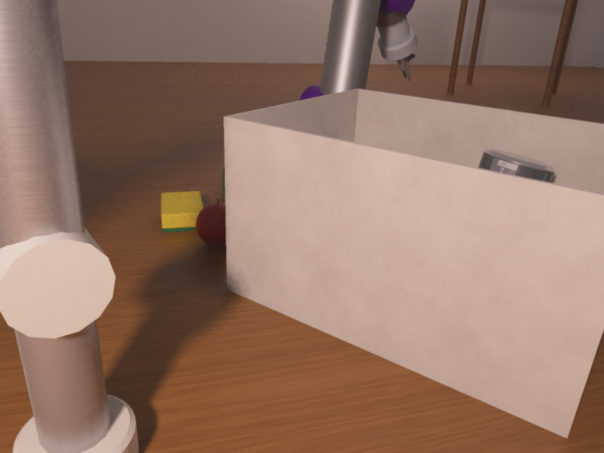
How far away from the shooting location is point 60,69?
0.285 m

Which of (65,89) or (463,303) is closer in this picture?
(65,89)

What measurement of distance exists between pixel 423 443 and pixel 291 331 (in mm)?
193

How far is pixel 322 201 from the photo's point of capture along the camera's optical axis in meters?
0.522

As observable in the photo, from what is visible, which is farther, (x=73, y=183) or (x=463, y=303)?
(x=463, y=303)

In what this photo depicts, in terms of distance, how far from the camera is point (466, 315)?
46.8 cm

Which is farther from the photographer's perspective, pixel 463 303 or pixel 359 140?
pixel 359 140

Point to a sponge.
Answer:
[180,211]

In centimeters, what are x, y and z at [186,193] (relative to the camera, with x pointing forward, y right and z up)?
(87.6, -19.8, 5.6)

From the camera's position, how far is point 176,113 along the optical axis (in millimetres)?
1606

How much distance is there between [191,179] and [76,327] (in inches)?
29.05

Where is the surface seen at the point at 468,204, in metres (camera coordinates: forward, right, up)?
(0.434, 0.141, 0.018)

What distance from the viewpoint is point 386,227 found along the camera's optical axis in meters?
0.488

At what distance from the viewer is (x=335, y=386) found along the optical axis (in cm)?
49.6

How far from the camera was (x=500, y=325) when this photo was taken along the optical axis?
1.480 feet

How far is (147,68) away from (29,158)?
246.8 centimetres

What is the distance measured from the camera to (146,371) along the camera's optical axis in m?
0.505

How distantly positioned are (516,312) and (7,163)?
39.5cm
